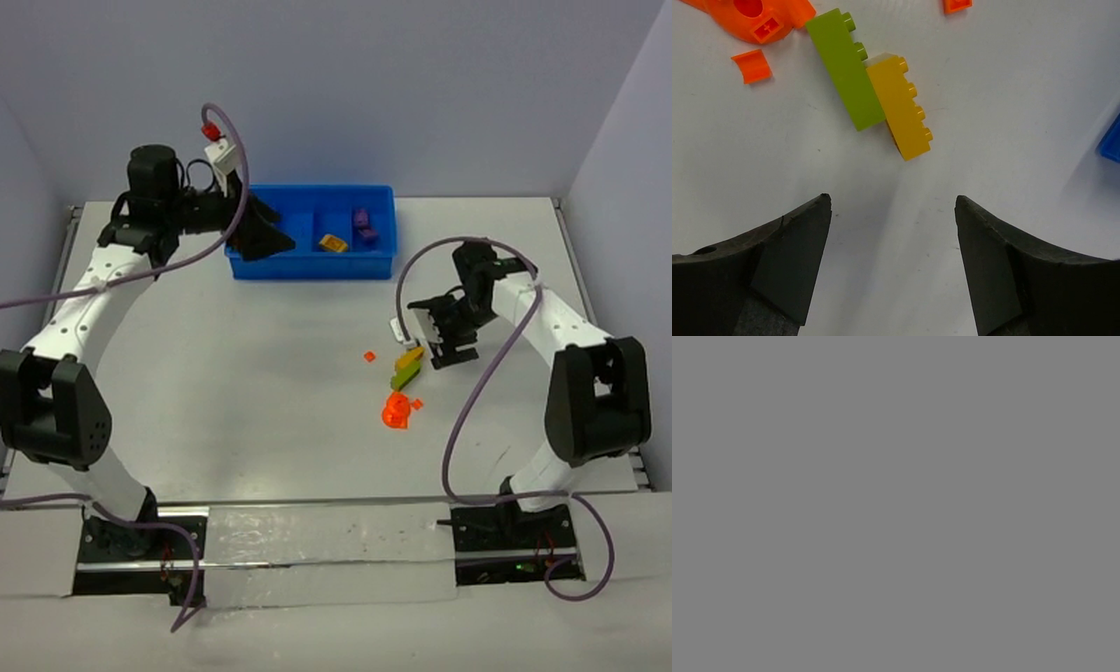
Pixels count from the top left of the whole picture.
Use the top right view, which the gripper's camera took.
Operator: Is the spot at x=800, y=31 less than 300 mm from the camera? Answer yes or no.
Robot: yes
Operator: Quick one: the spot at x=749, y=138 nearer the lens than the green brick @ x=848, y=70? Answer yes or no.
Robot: no
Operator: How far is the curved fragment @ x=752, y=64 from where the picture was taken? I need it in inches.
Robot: 6.4 in
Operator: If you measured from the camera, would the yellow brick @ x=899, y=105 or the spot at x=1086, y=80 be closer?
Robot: the yellow brick @ x=899, y=105
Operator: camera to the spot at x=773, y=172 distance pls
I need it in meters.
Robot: 0.198 m
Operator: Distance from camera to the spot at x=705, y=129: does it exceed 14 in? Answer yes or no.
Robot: no
